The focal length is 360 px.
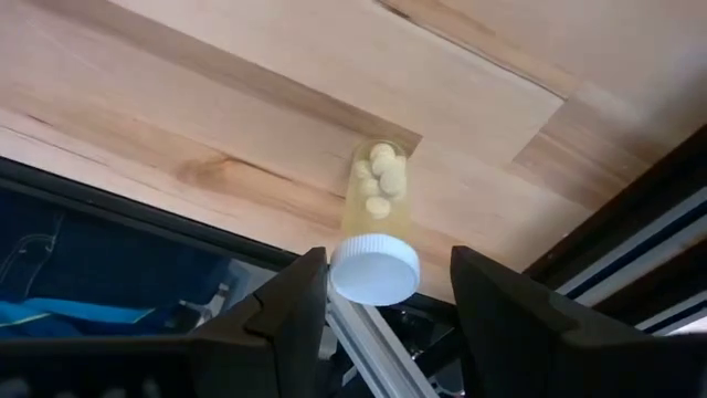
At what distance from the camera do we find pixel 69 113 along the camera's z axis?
148 millimetres

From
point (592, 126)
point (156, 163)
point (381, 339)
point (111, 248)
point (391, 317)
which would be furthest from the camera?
point (111, 248)

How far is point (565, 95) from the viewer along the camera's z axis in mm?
124

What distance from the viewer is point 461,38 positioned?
11.4 cm

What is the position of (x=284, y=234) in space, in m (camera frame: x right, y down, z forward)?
(-0.040, 0.018, 0.190)

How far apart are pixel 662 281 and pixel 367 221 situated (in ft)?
0.50

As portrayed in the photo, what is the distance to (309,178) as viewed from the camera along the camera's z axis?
161mm

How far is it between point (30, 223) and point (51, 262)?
0.07 meters

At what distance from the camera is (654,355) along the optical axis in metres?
0.04

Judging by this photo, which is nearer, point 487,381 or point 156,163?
point 487,381

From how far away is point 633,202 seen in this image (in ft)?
0.47

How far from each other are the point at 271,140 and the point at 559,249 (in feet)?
0.47

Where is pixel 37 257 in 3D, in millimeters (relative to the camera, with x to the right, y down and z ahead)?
(-479, 84, 523)

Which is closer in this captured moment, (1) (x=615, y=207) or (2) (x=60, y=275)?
(1) (x=615, y=207)

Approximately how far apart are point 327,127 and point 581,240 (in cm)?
12.6

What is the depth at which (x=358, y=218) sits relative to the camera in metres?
0.12

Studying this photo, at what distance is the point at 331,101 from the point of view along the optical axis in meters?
0.13
